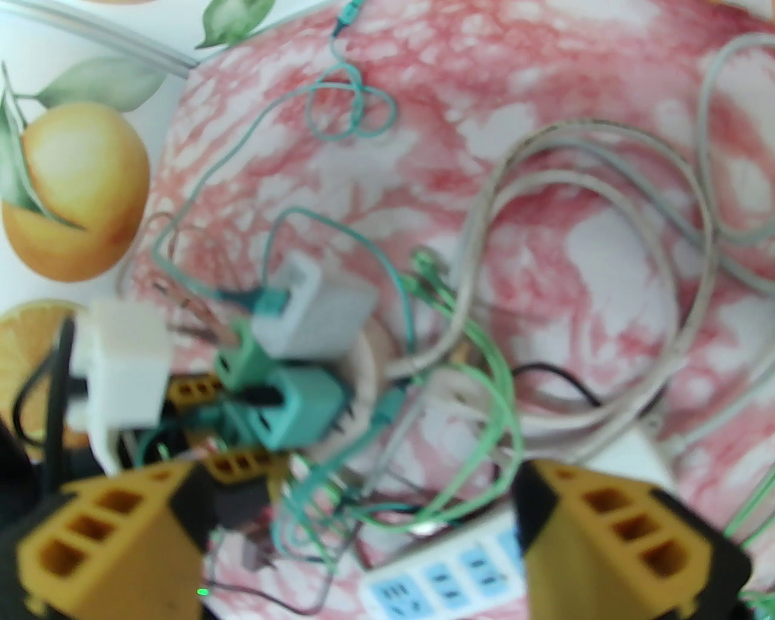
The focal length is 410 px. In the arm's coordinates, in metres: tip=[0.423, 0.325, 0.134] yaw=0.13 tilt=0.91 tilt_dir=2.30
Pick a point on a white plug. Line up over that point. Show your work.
White plug: at (329, 306)
Spot straight below the gripper: (504, 436)
Gap right in the picture ≈ -0.067 m
Gap up in the picture ≈ 0.065 m
Picture right, in the arm's axes = (cos(yaw), sin(yaw)) = (cos(0.13), sin(0.13)) = (0.992, 0.130)
Picture up, in the arm's axes = (-sin(yaw), cos(yaw)) = (-0.130, 0.992)
Move = gap right × picture right + gap up × picture up = -0.067 × (0.992, 0.130) + 0.065 × (-0.130, 0.992) = (-0.075, 0.056) m
Target = tip + move = (0.423, 0.325) + (-0.075, 0.056) = (0.348, 0.381) m
Distance to move = √((-0.075)² + 0.056²) = 0.094 m
Lined up already (within 0.02 m)? 0.094 ≥ 0.02, so no
